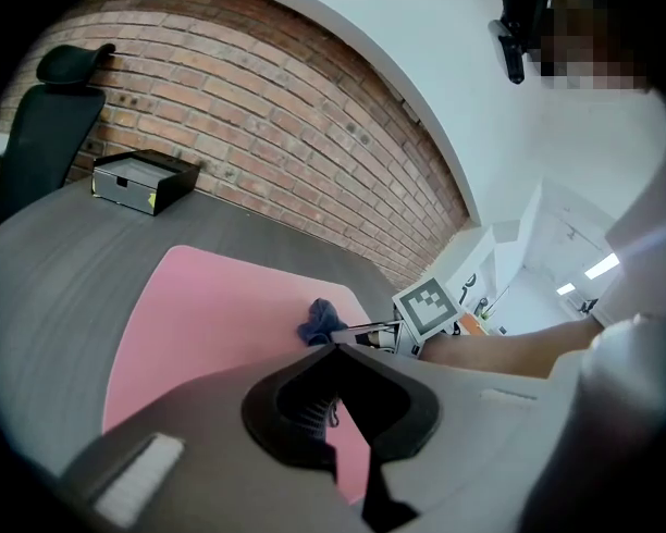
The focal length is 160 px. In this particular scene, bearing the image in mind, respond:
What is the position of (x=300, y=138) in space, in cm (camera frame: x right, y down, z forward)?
(-11.0, -43.6, 47.1)

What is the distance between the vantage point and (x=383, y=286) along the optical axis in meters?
0.702

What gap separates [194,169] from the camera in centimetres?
36.5

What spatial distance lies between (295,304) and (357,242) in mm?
589

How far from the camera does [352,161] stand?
1.896ft

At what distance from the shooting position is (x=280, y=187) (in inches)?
21.57

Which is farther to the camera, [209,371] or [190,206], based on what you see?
[190,206]

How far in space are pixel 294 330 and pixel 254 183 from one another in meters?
0.512

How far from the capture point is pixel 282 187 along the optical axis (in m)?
0.550

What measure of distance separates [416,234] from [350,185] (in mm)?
570

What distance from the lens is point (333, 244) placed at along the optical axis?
786 mm

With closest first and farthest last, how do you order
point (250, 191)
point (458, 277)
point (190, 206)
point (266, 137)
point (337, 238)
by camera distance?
point (190, 206), point (266, 137), point (250, 191), point (337, 238), point (458, 277)

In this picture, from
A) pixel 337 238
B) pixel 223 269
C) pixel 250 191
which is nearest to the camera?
pixel 223 269

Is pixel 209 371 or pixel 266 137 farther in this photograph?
pixel 266 137

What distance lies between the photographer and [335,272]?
538 mm

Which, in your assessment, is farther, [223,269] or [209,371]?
[223,269]

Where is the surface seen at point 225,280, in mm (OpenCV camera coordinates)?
(-185, 23, 255)

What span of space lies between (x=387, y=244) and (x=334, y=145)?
1.965ft

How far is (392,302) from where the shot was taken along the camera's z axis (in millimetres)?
604

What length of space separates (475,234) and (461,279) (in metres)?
0.411

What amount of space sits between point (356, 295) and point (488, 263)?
259.5 centimetres

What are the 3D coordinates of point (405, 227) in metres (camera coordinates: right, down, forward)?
(0.420, -0.226, 0.893)

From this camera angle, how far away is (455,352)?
0.163 m
